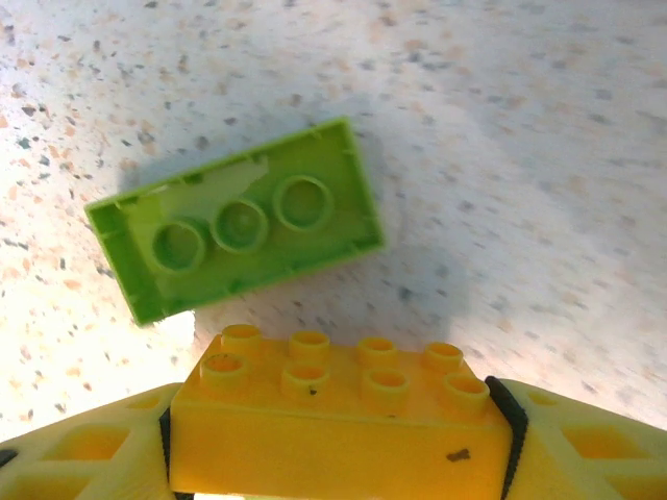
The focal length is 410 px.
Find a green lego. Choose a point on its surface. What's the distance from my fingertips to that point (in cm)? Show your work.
Where the fingertips would meet: pixel (341, 405), depth ~ 9.3 cm
Green lego: pixel (274, 213), depth ~ 9.7 cm
Forward = object depth - fingertip depth = 9.7 - 9.3 = 0.4 cm
Right of the fingertips ~ -1.6 cm
Down from the fingertips ~ -4.4 cm
Straight-line distance = sqrt(forward**2 + right**2 + down**2) = sqrt(0.4**2 + (-1.6)**2 + (-4.4)**2) = 4.7 cm
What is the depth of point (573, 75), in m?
0.10
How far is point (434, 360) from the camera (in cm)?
9.4
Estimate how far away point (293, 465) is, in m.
0.07
